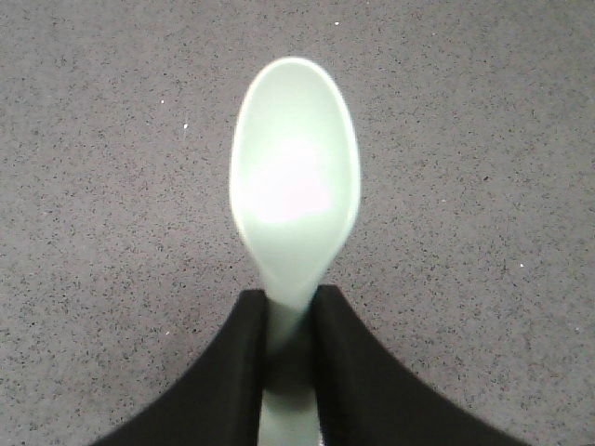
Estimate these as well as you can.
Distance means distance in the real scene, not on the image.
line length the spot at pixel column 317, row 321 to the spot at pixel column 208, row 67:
44 cm.
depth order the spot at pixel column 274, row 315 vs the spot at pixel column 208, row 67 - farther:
The spot at pixel column 208, row 67.
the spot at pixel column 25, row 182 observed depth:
43 cm.
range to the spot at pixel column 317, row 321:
10 cm.
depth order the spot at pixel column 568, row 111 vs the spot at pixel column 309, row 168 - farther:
The spot at pixel column 568, row 111.
